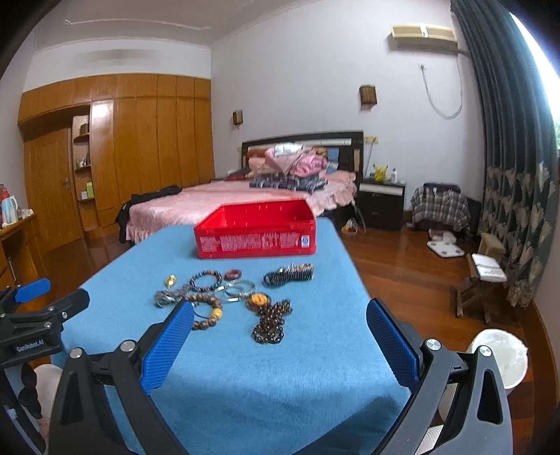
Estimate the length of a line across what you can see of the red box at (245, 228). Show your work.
Actual size ~ 23.2 cm
Opposite edges: (194, 231), (315, 226)
Apparent size = sqrt((315 - 194)**2 + (231 - 226)**2) = 121 px
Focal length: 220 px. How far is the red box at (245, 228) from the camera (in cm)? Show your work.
Depth = focal length * actual size / apparent size = 220 * 23.2 / 121 = 42.2 cm
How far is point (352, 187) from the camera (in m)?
2.160
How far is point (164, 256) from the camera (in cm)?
44.1
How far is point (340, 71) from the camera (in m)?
1.966
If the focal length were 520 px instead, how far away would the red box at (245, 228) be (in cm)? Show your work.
Depth = focal length * actual size / apparent size = 520 * 23.2 / 121 = 99.7 cm
